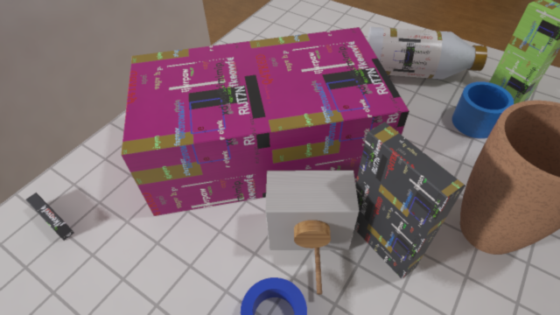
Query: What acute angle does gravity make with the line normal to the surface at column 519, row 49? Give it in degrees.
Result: 90
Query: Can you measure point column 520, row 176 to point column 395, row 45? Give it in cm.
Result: 25
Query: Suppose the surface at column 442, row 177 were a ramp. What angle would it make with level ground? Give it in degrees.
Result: 0
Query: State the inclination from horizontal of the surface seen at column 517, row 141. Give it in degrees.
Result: 87
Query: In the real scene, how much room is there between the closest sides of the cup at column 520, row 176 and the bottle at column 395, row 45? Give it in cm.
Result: 16
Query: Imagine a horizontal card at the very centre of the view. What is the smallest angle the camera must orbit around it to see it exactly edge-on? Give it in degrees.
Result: 50
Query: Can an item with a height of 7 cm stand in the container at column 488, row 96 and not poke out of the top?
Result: Nope.
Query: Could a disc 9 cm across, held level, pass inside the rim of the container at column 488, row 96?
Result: Nope.
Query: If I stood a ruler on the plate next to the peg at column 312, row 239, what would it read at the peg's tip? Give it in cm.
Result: 1
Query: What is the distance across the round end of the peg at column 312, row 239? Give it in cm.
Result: 3
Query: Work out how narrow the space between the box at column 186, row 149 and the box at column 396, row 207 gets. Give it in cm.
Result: 4
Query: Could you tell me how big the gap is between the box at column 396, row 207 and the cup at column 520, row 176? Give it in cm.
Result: 4
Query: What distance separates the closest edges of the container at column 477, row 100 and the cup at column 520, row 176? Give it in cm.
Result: 8
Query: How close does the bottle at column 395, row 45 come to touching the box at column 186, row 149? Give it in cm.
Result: 3
